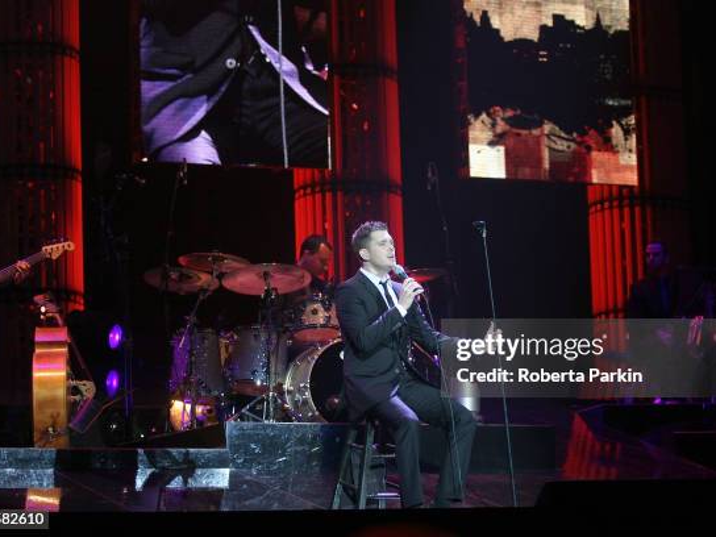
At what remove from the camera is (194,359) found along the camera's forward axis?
17.6m

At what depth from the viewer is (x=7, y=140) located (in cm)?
1854

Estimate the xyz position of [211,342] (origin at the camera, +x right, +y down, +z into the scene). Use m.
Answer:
(-1.10, 0.56, 17.74)

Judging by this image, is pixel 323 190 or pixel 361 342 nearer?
pixel 361 342

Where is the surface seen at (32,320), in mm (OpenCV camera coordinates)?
(-2511, 401, 18168)

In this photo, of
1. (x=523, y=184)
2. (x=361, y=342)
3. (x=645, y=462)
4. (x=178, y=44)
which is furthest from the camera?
(x=523, y=184)

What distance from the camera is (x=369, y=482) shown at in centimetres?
1294

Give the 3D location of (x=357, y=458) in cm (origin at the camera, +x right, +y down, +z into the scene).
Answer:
(0, 95, 1179)

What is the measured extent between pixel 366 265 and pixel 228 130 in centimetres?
768

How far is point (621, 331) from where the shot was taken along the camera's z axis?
21.0 metres

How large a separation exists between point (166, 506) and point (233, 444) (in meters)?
1.88

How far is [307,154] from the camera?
20.0 metres

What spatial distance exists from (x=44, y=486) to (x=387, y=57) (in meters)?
8.10

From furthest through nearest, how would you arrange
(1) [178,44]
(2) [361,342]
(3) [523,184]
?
(3) [523,184]
(1) [178,44]
(2) [361,342]

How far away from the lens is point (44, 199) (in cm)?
1845

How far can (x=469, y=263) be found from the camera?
22855 millimetres

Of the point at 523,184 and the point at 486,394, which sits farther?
the point at 523,184

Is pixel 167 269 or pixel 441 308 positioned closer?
pixel 167 269

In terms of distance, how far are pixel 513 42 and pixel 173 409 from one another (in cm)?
602

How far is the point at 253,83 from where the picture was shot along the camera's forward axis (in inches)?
787

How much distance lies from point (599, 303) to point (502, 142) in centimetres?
212

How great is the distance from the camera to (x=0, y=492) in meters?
13.1

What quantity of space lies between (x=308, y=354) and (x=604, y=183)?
19.0ft
